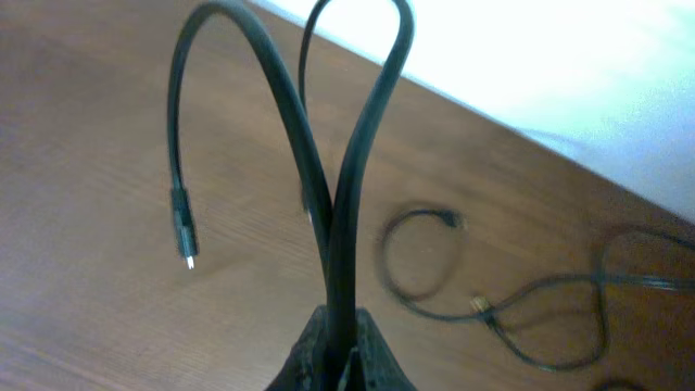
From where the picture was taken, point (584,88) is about 0.340 m away.
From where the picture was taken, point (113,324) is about 0.294 m away.
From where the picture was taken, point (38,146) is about 0.311 m away.
